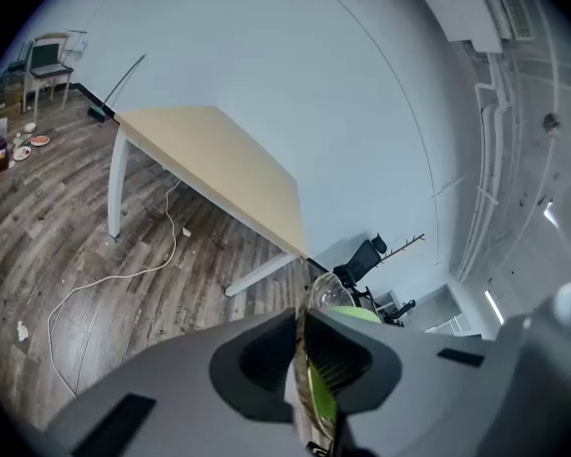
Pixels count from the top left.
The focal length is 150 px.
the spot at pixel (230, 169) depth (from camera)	64.0 cm
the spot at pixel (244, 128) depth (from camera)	115.5 cm
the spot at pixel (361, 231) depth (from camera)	192.4 cm
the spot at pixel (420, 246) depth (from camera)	218.5 cm
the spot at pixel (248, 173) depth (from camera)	75.3 cm
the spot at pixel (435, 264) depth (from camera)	265.8 cm
